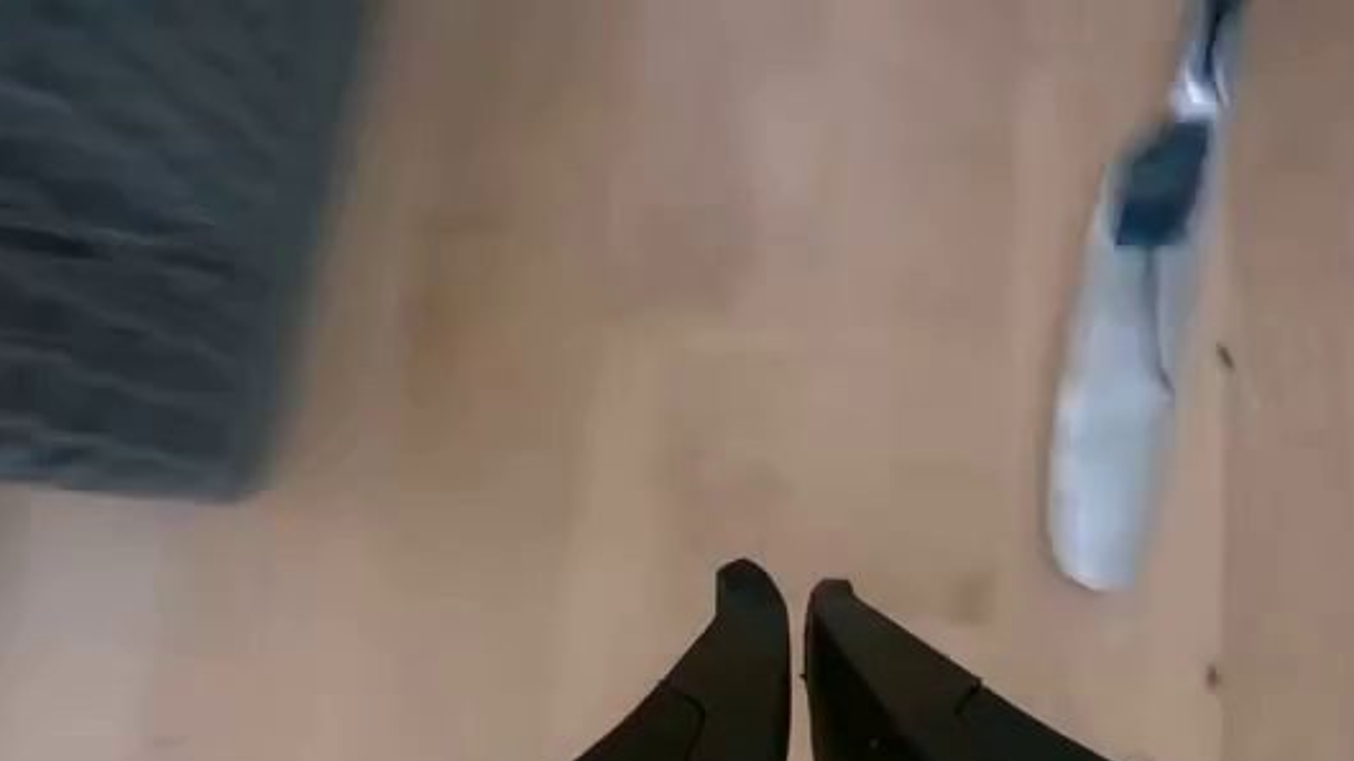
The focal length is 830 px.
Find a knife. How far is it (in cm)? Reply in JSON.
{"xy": [1138, 294], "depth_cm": 18.5}
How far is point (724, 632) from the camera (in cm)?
8.5
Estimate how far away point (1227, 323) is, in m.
0.183
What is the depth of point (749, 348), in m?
0.190
